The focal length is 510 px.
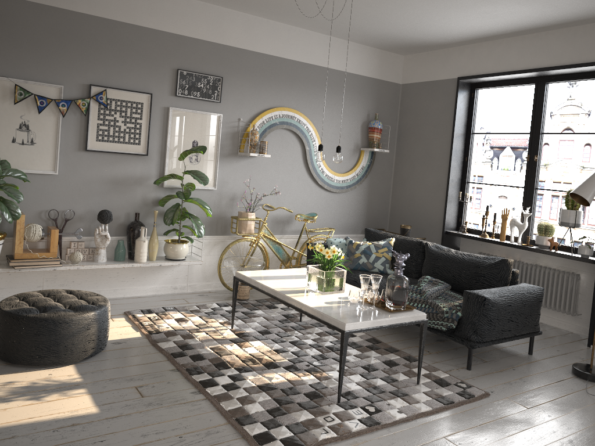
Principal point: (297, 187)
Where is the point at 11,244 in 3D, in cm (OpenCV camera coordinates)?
(-247, 49, 445)

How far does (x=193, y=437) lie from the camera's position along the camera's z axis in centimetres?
263

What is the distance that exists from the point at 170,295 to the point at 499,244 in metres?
3.52

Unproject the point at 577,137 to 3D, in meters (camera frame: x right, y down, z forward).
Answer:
(19.38, -3.46, 35.61)

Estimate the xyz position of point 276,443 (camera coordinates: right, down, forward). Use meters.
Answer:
(-0.11, 1.31, 2.64)

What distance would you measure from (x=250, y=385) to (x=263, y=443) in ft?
2.18

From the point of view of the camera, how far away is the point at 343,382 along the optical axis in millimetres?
3406

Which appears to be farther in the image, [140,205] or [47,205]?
[140,205]

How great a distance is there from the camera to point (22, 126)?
4.40 metres

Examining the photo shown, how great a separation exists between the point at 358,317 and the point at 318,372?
1.95ft

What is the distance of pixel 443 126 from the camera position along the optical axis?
6266mm

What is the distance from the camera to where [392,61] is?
6753mm

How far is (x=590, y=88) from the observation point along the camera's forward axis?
115 feet

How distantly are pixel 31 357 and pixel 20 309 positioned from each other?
321mm

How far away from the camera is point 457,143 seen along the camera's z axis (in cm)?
613

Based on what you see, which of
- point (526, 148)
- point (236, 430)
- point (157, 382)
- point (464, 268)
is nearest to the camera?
point (236, 430)

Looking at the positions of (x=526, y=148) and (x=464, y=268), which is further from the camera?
(x=526, y=148)

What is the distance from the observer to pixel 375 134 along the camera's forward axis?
6.47 meters

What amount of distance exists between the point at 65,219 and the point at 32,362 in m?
1.67

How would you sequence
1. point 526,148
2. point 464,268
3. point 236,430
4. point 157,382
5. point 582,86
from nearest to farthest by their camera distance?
point 236,430 → point 157,382 → point 464,268 → point 582,86 → point 526,148

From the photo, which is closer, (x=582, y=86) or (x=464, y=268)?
(x=464, y=268)

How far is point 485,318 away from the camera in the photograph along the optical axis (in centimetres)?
384

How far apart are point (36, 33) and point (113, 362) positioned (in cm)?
286
